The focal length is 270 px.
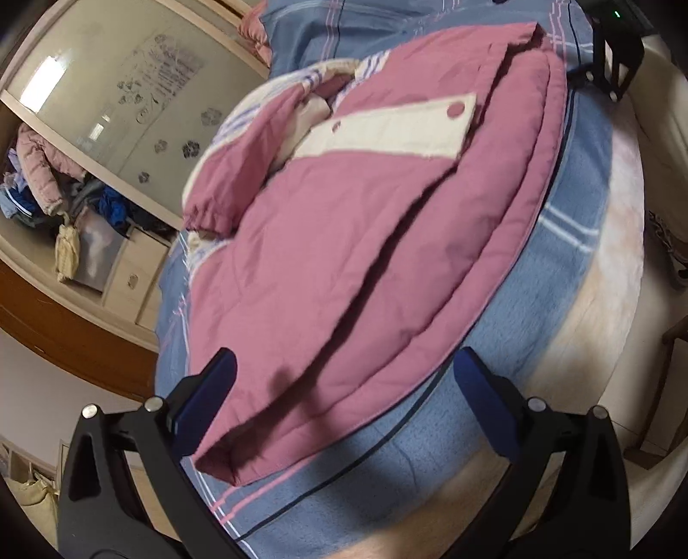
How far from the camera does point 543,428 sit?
0.166 feet

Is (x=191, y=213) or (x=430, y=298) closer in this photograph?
(x=430, y=298)

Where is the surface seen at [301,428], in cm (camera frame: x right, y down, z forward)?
(-2.2, 8.3, 12.6)

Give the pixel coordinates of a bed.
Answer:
(572, 241)

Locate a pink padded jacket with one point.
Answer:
(344, 241)

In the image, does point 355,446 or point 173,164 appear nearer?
point 355,446

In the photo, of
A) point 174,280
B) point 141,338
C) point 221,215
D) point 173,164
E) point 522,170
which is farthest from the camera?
point 141,338

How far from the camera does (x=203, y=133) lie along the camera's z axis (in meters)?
0.877

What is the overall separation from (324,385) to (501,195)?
12.7 cm

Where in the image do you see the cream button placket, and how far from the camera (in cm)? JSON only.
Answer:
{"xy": [387, 129], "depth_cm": 17.2}

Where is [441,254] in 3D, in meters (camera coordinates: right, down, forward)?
(0.043, -0.010, 0.110)

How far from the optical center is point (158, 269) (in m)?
1.016

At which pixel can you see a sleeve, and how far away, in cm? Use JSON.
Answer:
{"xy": [232, 172], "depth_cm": 30.4}

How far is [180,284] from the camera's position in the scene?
44.0 centimetres

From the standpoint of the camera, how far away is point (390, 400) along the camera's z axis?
11.6 cm

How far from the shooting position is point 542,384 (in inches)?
3.44

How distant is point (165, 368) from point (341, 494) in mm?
336

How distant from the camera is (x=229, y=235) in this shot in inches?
13.20

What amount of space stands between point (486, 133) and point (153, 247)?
1270 mm

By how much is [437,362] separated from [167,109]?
1227 millimetres

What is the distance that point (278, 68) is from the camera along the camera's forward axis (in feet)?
2.305
